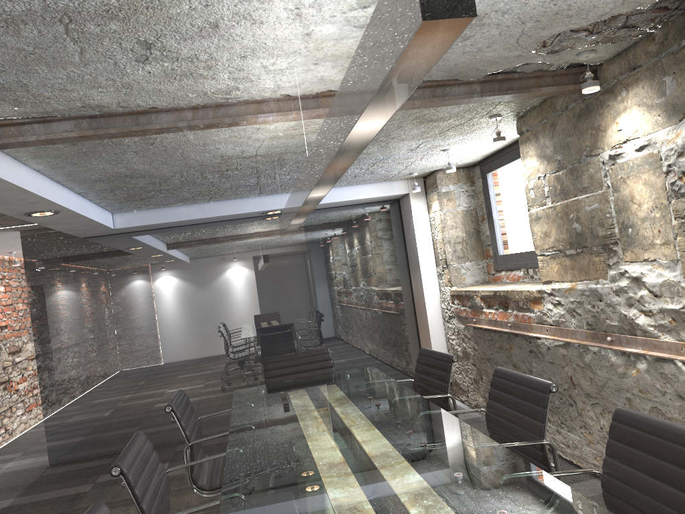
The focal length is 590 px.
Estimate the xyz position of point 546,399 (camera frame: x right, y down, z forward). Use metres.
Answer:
(0.74, 0.52, 2.14)

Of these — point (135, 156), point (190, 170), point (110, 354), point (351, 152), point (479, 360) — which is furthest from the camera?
point (110, 354)

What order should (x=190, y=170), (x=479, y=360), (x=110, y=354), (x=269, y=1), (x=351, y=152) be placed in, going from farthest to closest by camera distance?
1. (x=110, y=354)
2. (x=479, y=360)
3. (x=190, y=170)
4. (x=269, y=1)
5. (x=351, y=152)

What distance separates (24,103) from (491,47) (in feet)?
6.01

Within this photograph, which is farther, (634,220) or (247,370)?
(247,370)

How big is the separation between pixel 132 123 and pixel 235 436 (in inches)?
55.8

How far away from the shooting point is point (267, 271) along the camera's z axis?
5.78 m

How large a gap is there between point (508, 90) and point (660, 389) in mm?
1558

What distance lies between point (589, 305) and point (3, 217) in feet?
13.9

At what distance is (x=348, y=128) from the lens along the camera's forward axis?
1267 millimetres

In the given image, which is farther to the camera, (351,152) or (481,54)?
(481,54)

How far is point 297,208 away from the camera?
254 centimetres

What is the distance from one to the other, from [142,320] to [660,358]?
173 inches

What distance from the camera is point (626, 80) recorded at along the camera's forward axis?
8.72ft

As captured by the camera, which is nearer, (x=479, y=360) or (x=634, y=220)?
(x=634, y=220)

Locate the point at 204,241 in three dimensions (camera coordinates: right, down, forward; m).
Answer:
(-1.33, -0.14, 5.70)

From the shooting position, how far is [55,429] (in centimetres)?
540

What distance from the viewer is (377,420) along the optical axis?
2.48 m

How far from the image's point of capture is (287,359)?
4141 mm

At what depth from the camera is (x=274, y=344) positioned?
575 centimetres

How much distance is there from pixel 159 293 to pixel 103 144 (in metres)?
2.81

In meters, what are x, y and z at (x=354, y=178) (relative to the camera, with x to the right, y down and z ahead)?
(0.11, -0.68, 5.16)

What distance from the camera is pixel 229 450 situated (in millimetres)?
2336
